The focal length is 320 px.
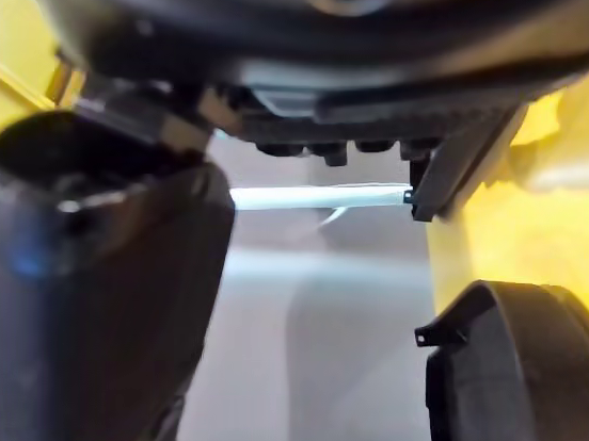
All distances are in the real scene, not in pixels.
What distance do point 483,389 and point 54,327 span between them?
162 mm

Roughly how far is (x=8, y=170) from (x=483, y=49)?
0.07 meters

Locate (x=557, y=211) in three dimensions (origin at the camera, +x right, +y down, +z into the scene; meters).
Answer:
(0.105, -0.003, 0.121)

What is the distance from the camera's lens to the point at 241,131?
0.238 ft

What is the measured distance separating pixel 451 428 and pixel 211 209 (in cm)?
18.2

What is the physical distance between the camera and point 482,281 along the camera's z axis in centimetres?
12.4

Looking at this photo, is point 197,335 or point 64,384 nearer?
point 64,384

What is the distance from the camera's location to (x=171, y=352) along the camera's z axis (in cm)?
7.1

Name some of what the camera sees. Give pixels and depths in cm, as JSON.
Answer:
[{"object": "housing", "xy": [525, 377], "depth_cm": 9.3}]

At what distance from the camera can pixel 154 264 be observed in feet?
0.20

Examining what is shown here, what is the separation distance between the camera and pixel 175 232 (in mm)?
62

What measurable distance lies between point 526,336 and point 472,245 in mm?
70

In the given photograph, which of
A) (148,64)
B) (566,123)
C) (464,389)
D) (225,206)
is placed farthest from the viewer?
(464,389)

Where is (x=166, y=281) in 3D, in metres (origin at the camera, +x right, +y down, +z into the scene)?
(-0.024, 0.012, 0.064)

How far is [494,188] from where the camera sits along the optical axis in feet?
0.45

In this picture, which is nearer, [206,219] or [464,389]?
[206,219]

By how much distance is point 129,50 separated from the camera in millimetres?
51

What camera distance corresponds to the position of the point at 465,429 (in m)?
0.16
